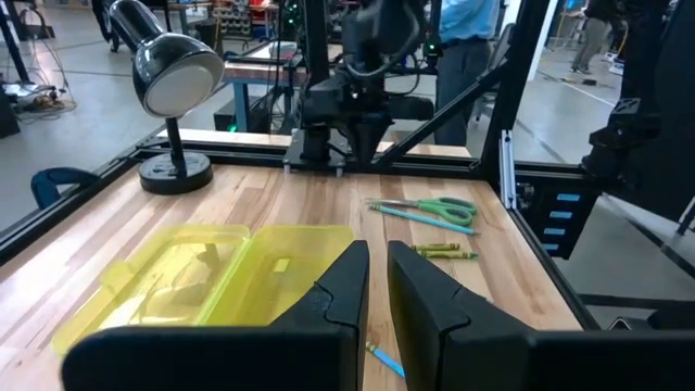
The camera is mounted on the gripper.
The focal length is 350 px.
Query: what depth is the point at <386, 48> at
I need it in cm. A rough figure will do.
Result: The depth is 40 cm.
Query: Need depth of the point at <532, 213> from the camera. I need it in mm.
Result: 765 mm, roughly.
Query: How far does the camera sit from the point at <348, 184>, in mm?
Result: About 693 mm from the camera.
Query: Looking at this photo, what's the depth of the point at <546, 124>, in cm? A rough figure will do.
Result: I'd say 358 cm.
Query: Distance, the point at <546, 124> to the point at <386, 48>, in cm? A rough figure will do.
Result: Just about 379 cm.
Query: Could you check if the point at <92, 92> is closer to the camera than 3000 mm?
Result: Nope
